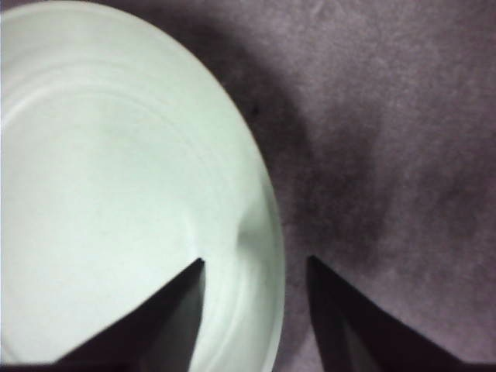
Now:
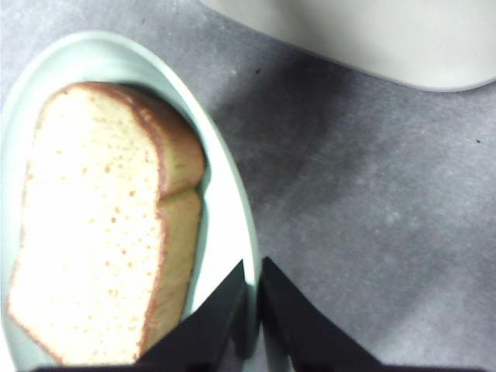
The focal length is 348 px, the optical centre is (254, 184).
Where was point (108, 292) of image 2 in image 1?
out of view
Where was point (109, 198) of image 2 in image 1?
out of view
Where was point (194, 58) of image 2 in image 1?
out of view
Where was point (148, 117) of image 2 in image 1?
out of view
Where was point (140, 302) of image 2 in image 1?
out of view
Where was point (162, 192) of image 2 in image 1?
out of view
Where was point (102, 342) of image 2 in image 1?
out of view
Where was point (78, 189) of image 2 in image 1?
out of view
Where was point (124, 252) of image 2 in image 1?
out of view
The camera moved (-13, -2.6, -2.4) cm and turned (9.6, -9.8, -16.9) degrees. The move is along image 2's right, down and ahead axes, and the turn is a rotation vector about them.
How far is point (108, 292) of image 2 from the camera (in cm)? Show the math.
In image 1: out of view, so can't triangulate
Depth ≈ 14.2 cm
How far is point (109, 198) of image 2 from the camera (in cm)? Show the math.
In image 1: out of view, so can't triangulate
Depth ≈ 13.9 cm
